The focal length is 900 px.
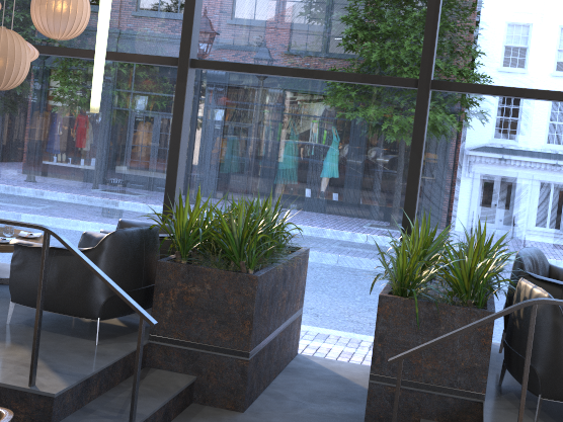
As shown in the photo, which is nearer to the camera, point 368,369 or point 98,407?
point 98,407

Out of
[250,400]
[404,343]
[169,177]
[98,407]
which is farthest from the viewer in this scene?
[169,177]

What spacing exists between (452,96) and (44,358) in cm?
1769

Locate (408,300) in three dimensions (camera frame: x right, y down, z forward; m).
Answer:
(0.78, 0.55, 5.62)

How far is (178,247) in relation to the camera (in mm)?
6033

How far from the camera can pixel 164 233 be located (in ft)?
25.1

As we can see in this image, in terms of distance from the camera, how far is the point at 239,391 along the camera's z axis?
19.3ft

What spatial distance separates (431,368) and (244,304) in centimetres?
123

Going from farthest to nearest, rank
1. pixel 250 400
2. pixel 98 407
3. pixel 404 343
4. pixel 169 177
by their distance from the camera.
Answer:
1. pixel 169 177
2. pixel 250 400
3. pixel 404 343
4. pixel 98 407

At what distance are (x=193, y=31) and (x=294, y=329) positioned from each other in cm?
269

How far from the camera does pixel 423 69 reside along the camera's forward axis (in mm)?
7305

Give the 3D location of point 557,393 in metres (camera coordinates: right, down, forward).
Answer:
(1.52, 1.01, 5.13)

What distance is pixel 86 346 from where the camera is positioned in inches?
223

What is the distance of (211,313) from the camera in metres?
5.90

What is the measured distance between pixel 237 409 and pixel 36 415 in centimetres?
158

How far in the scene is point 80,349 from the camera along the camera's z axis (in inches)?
219

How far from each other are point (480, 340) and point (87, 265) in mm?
2443

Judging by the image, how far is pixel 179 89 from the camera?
25.4ft

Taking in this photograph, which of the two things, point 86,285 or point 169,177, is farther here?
point 169,177

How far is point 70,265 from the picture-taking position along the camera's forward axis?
573 cm

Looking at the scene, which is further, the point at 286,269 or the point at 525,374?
the point at 286,269

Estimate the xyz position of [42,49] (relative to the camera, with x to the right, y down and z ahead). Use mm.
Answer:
(-2194, -1483, 8060)

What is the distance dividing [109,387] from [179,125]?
2.96m
